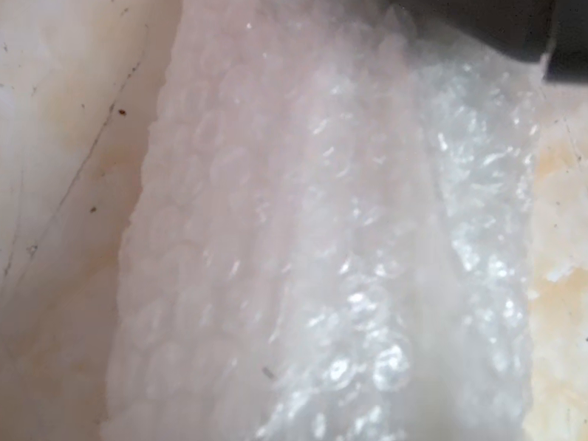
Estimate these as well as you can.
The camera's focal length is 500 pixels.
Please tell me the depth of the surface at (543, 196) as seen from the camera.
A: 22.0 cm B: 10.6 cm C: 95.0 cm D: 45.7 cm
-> A
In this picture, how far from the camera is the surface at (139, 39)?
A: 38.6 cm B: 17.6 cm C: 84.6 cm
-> B
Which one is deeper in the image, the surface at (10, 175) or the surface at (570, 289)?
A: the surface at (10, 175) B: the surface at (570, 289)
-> B
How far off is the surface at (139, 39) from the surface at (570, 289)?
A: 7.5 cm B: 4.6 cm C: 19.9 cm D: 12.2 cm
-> C
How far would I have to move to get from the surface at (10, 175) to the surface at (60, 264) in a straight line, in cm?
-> 2.8 cm.
